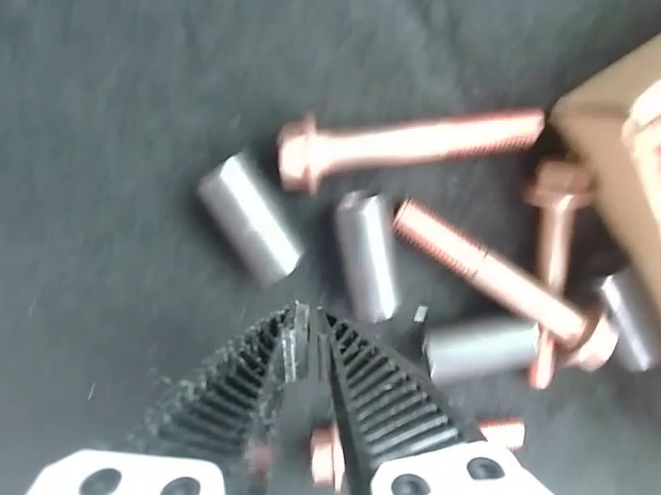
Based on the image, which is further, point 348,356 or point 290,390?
point 290,390

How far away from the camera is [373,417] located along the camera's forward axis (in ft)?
0.30

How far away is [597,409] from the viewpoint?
18.2 cm

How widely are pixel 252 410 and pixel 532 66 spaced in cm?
12.9

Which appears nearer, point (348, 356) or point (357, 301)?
point (348, 356)

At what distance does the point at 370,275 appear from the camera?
147 millimetres

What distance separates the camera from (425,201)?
15.8cm

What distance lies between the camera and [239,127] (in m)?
0.15

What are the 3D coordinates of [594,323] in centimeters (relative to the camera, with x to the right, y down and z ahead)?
(8.4, 2.4, 15.5)

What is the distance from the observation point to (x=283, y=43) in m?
0.15

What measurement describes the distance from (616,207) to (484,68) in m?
0.06

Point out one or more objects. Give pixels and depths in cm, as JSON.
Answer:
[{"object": "bolts", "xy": [409, 142], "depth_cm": 14.1}]

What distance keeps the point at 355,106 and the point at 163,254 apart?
0.08 meters

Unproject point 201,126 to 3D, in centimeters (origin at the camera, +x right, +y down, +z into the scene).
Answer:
(-4.1, -3.8, 15.3)

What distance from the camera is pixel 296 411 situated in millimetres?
180

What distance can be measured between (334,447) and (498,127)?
0.396 ft

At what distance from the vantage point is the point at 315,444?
177 millimetres

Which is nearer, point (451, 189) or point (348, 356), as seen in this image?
point (348, 356)
